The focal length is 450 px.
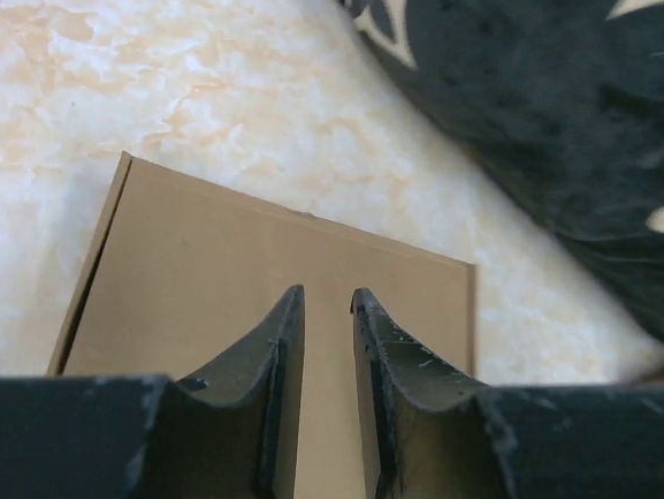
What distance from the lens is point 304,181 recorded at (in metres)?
0.377

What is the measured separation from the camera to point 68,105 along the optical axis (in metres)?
0.310

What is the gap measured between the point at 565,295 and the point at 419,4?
0.330 m

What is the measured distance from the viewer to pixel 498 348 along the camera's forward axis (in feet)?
1.381

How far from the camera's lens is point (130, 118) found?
327mm

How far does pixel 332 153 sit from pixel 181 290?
198mm

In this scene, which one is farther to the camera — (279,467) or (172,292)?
(172,292)

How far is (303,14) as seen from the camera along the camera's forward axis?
42.5cm

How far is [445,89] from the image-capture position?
373 mm

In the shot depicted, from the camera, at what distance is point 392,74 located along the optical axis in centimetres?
43.0

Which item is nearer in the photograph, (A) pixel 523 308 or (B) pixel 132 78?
(B) pixel 132 78

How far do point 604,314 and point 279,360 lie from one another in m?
0.520

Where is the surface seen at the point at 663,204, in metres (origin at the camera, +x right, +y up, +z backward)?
(0.260, 0.035, -0.349)

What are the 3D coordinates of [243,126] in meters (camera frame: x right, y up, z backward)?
(-0.073, 0.101, -0.366)

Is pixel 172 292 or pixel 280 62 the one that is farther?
pixel 280 62

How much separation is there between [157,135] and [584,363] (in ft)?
1.513

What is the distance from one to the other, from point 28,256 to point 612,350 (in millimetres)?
551

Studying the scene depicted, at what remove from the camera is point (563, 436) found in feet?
0.105

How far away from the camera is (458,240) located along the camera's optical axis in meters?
0.435

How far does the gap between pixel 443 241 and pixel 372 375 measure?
360 millimetres

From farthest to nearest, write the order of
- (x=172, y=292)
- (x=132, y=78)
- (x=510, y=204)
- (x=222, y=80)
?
(x=510, y=204)
(x=222, y=80)
(x=132, y=78)
(x=172, y=292)

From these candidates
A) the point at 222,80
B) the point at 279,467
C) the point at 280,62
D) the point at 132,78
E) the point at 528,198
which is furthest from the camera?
the point at 528,198

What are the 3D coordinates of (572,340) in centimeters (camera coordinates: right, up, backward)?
(25.1, -9.5, -46.7)
